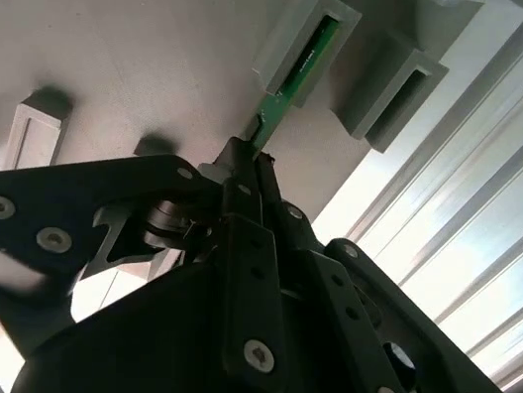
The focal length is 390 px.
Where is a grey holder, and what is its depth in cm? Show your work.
Pixel: (402, 75)
Opposite edges: (359, 138), (419, 51)
Size in pixels = sqrt((419 - 359)^2 + (138 - 51)^2) = 106 px
True size ≈ 3.4 cm
Distance from the camera = focal length * true size / size in pixels = 390 * 3.4 / 106 = 12.5 cm
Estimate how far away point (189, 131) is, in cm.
16.5
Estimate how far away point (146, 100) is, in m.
0.159
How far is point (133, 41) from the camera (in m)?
0.147
